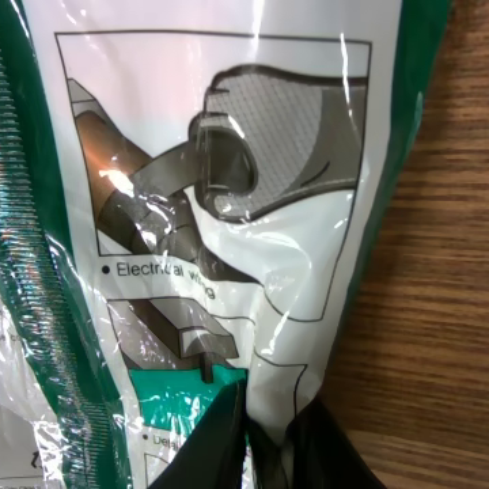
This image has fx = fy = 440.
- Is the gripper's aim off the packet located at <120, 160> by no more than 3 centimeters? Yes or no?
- no
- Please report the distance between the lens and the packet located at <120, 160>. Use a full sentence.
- The packet located at <120, 160> has a depth from the camera of 7.7 centimeters.
